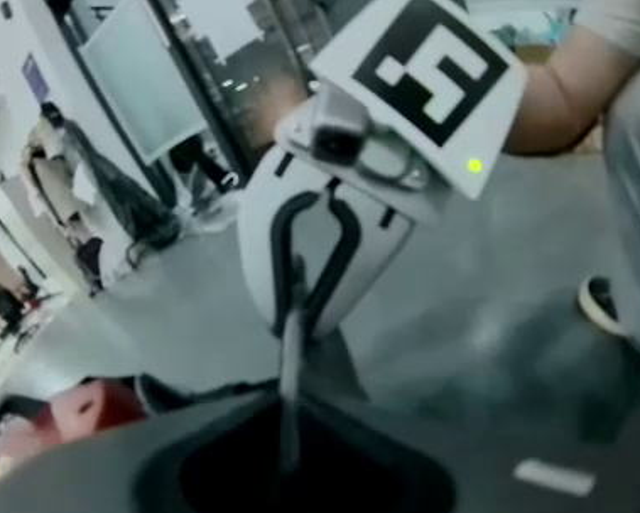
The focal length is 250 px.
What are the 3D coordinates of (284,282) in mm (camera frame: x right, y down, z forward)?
(-21, 16, 149)

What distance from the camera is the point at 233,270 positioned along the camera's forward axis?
110.0cm

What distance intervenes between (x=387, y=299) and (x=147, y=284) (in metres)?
1.468

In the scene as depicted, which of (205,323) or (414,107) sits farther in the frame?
(205,323)

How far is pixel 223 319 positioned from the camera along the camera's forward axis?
86.3 centimetres

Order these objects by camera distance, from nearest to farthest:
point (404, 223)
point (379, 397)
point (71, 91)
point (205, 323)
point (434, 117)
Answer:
1. point (434, 117)
2. point (404, 223)
3. point (379, 397)
4. point (205, 323)
5. point (71, 91)

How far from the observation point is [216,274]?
3.736ft

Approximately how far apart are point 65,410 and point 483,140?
0.267 meters

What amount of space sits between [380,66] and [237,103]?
1884 millimetres

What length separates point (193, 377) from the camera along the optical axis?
0.696 meters

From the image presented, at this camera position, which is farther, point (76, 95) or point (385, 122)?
point (76, 95)

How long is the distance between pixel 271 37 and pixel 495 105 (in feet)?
5.749

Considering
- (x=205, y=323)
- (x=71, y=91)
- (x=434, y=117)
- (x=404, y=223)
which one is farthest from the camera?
(x=71, y=91)

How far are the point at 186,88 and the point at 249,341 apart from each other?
192.5 cm

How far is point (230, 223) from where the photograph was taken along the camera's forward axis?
5.191ft

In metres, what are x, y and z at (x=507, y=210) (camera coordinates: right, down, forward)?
(0.612, -0.154, 0.750)

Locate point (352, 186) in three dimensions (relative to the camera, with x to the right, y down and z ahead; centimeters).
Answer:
(1.8, -3.8, 13.9)

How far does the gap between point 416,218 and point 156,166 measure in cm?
265.7

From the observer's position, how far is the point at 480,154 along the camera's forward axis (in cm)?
9.8

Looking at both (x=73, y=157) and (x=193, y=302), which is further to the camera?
(x=73, y=157)

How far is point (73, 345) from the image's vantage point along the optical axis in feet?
3.823

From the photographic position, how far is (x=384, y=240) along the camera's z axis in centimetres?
14.6

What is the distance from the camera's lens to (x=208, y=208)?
1753mm
